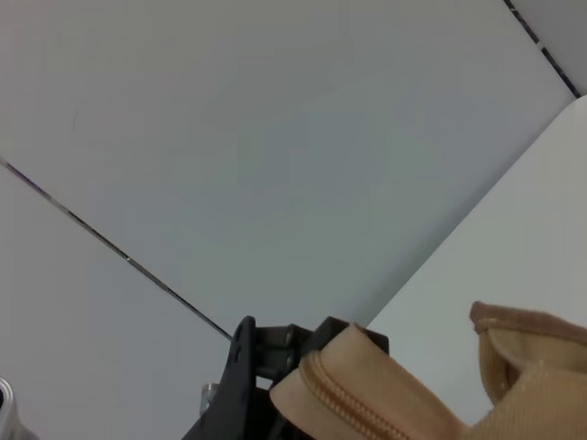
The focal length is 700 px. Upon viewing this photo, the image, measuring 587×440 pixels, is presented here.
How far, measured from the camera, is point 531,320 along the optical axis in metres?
0.203

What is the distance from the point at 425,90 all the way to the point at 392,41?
0.181 ft

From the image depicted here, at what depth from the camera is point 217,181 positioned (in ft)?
2.068

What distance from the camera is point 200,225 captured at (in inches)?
25.07

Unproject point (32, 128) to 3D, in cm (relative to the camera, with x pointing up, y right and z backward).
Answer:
(7.2, -20.8, -57.9)

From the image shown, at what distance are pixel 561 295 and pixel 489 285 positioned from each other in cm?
7.6

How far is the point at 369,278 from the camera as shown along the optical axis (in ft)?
2.272

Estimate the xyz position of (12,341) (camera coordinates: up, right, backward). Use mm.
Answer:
(-104, -239, -614)

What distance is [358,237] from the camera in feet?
2.228

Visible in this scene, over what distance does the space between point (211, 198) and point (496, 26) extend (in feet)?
1.004

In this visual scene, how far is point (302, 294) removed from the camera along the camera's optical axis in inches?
26.80

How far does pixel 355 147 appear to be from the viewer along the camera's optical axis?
25.80 inches

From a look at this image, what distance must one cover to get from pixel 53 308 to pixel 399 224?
0.326 meters

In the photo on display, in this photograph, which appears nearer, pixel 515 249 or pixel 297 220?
pixel 515 249

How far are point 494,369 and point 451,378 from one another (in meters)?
0.341

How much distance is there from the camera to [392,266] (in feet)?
2.278

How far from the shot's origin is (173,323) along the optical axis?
65.4 centimetres

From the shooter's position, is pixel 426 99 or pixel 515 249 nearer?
pixel 515 249

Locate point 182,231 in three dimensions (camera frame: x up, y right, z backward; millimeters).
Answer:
(-11, -99, -634)

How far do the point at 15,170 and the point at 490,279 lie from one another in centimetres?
39.5
